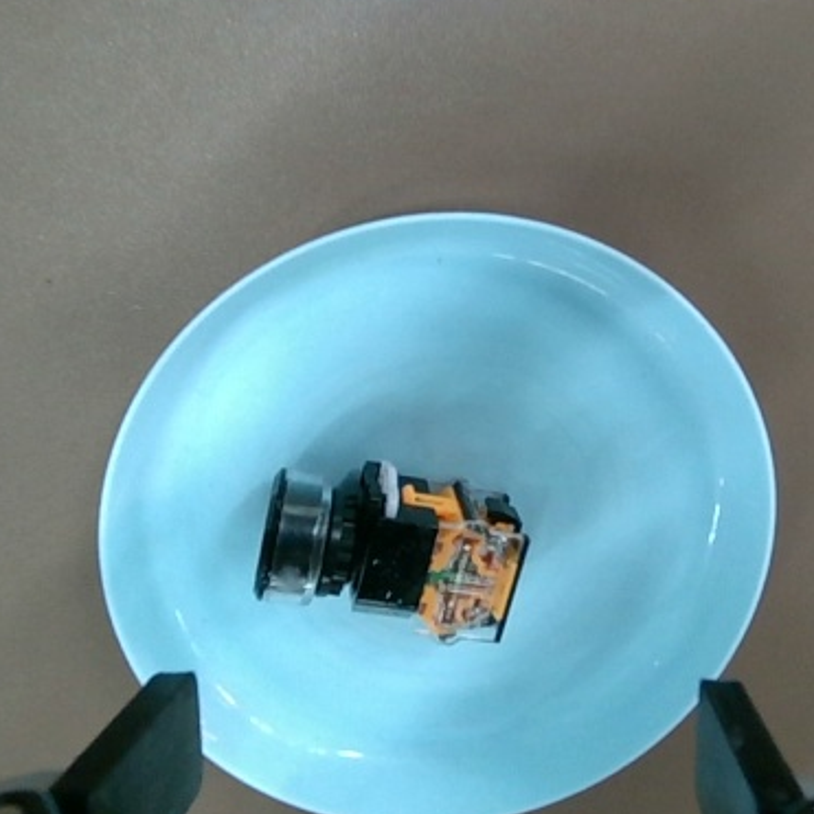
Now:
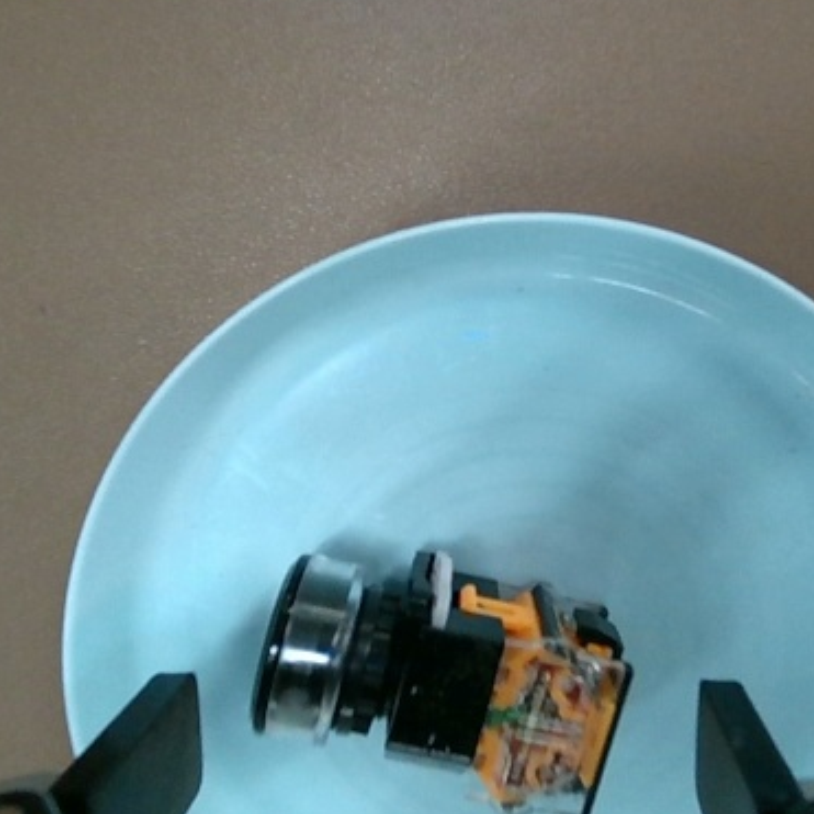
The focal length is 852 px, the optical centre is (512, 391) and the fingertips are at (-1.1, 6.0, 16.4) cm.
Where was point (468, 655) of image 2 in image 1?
[413, 535]
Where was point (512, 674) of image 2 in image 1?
[444, 547]
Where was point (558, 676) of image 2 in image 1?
[476, 546]
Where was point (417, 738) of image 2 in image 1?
[378, 595]
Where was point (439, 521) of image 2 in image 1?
[381, 435]
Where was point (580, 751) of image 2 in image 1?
[493, 597]
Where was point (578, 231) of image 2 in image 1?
[485, 223]
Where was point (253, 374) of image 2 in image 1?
[232, 331]
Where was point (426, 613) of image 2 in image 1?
[381, 508]
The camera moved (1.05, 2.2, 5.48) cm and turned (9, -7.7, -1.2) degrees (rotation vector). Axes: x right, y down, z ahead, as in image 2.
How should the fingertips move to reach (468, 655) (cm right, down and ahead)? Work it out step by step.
Match in image 1: (413, 535)
Lens distortion: small
Corrected for the turn = (413, 535) rotated by (-9, 7.7, 1.2) degrees = (522, 675)
Parallax in x = 522 − 468 = 54 px
Pixels from centre = 522 − 512 = 10 px
Depth = (focal length × move right − pixels from centre × move ahead) / parallax = (852 × 1.05 − 10 × 5.48) / 54 = (894.6 − 54.8) / 54 = 839.8 / 54 = 15.6 cm
Right of the camera = (x − centre x) × depth / focal length = (468 − 512) × 15.6 / 852 = -0.8 cm
Down from the camera = (y − centre y) × depth / focal length = (655 − 391) × 15.6 / 852 = 4.8 cm
Offset = (right, down, depth) − fingertips = (-0.8, 4.8, 15.6) − (-1.1, 6.0, 16.4) = (0.3, -1.2, -0.8) cm
Between the fingers? maybe
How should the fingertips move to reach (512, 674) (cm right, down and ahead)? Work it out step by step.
Match in image 1: (444, 547)
Lens distortion: small
Corrected for the turn = (444, 547) rotated by (-9, 7.7, 1.2) degrees = (554, 690)
Parallax in x = 554 − 512 = 42 px
Pixels from centre = 554 − 512 = 42 px
Depth = (focal length × move right − pixels from centre × move ahead) / parallax = (852 × 1.05 − 42 × 5.48) / 42 = (894.6 − 230.16) / 42 = 664.44 / 42 = 15.8 cm
Right of the camera = (x − centre x) × depth / focal length = (512 − 512) × 15.8 / 852 = 0.0 cm
Down from the camera = (y − centre y) × depth / focal length = (674 − 391) × 15.8 / 852 = 5.2 cm
Offset = (right, down, depth) − fingertips = (0.0, 5.2, 15.8) − (-1.1, 6.0, 16.4) = (1.1, -0.8, -0.6) cm
Between the fingers? yes
